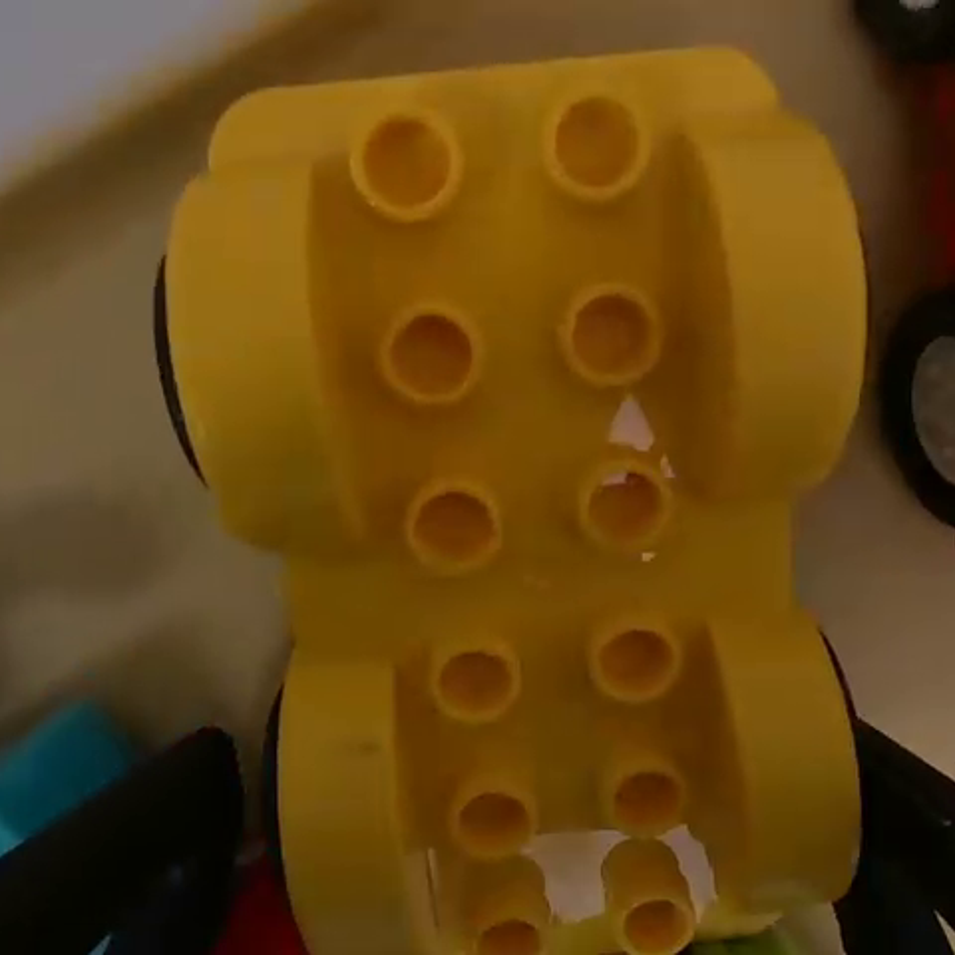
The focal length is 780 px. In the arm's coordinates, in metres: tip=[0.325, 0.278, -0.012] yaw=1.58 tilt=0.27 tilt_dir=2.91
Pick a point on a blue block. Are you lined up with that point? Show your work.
Blue block: at (2, 806)
Where the gripper would land: (530, 767)
Gap right in the image ≈ -0.057 m
Gap up in the image ≈ 0.003 m
Image right, in the arm's axes = (cos(yaw), sin(yaw)) = (cos(1.58), sin(1.58)) = (-0.009, 1.000)
Image up, in the arm's axes = (-sin(yaw), cos(yaw)) = (-1.000, -0.009)
Move = gap right * image right + gap up * image up = -0.057 * (-0.009, 1.000) + 0.003 * (-1.000, -0.009) = (-0.002, -0.057) m
New position = tip + move = (0.325, 0.278) + (-0.002, -0.057) = (0.323, 0.221) m
Distance to move = sqrt((-0.002)^2 + (-0.057)^2) = 0.057 m
Lined up (within 0.02 m)? 0.057 >= 0.02, so no
